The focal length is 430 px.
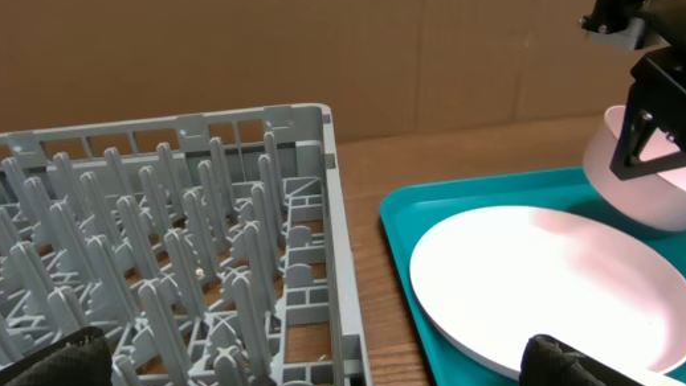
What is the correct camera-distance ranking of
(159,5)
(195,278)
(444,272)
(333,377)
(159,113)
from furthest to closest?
1. (159,113)
2. (159,5)
3. (444,272)
4. (195,278)
5. (333,377)

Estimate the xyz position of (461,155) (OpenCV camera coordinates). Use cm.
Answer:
(15.1, -4.8, 56.0)

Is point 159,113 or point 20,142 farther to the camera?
point 159,113

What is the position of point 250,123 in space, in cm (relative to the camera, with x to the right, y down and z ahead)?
(-10.3, -7.7, 47.6)

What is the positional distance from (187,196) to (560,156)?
17.49 inches

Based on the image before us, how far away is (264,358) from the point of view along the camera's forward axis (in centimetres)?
26.0

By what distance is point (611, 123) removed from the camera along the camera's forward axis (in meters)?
0.36

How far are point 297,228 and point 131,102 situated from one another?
0.34 m

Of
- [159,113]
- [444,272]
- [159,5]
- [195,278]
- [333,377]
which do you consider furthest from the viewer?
[159,113]

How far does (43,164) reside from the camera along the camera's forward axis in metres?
0.46

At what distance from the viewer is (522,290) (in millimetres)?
332

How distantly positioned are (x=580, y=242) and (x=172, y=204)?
1.244ft

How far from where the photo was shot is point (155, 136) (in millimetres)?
480

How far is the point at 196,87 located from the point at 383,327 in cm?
41.2

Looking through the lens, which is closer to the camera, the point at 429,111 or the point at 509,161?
the point at 509,161

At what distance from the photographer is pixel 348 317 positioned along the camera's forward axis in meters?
0.19

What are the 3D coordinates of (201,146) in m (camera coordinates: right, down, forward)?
(-0.155, -0.051, 0.464)

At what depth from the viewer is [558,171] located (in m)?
0.47

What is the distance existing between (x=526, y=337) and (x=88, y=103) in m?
0.58

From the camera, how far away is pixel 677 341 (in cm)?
27.3

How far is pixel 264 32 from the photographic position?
21.19 inches

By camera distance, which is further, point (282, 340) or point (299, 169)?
point (299, 169)

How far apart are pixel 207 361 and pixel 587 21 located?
1.137ft
